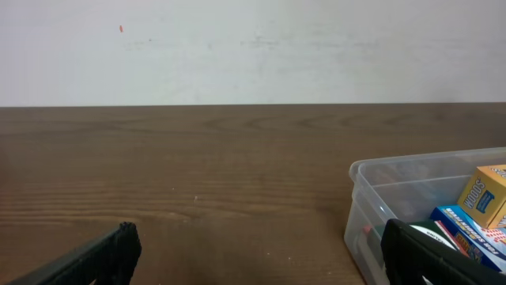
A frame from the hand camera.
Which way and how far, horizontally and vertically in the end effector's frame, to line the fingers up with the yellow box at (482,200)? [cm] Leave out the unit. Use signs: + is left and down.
[-24.8, 10.6]
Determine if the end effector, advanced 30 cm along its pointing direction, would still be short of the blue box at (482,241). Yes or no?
no
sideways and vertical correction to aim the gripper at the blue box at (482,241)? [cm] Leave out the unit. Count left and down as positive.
[-23.4, 13.4]
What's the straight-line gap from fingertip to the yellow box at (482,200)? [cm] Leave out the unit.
30.9
